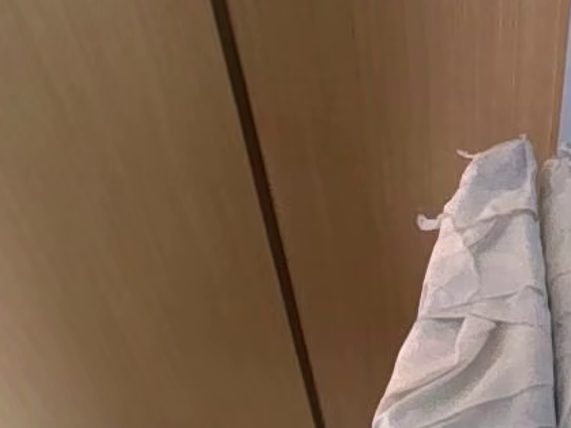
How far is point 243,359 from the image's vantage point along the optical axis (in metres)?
0.613

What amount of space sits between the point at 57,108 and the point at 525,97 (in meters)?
0.234

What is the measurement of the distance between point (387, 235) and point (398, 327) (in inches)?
3.45

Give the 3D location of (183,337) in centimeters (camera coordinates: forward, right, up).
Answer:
(60.6, -6.5, -8.2)

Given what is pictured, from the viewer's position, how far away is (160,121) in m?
0.466

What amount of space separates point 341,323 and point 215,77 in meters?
0.200

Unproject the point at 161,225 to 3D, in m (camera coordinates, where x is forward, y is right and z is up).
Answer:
(0.526, -0.068, -0.007)

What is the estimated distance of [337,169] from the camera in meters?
0.466

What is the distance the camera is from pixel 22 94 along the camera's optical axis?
1.546 feet

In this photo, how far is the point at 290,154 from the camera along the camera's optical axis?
0.464 metres

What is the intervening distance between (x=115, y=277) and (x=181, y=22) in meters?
0.206

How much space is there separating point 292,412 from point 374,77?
1.049 feet

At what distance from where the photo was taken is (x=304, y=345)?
0.593 metres

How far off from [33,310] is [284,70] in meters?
0.282

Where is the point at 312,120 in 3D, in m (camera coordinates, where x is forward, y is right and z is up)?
(0.444, 0.015, 0.046)

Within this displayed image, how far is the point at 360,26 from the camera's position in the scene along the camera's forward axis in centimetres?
39.7

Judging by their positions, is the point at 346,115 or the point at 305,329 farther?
the point at 305,329

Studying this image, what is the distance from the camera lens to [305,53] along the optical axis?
0.415m

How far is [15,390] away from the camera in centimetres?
70.1
